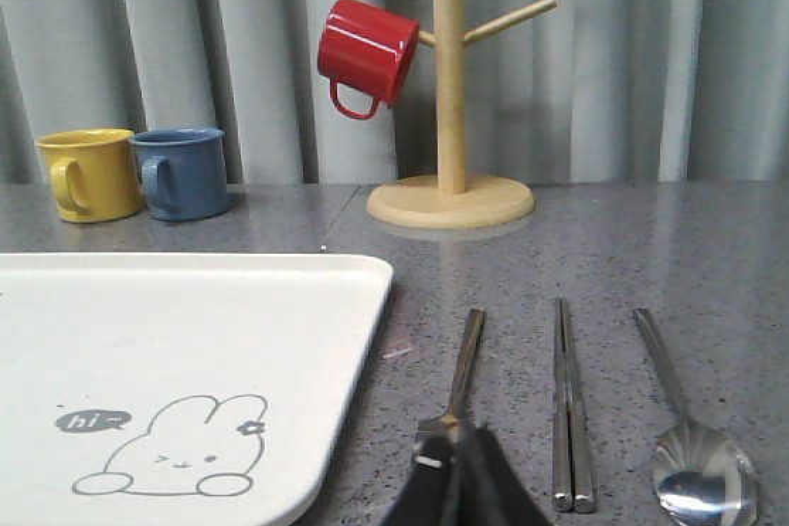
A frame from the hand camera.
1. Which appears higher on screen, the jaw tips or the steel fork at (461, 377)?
the steel fork at (461, 377)
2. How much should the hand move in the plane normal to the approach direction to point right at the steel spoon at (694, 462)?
right: 8.9 cm, then down: 8.1 cm
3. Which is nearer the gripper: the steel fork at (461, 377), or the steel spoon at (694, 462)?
the steel spoon
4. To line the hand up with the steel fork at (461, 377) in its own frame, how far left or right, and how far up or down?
right: 0.1 cm, then down: 8.1 cm
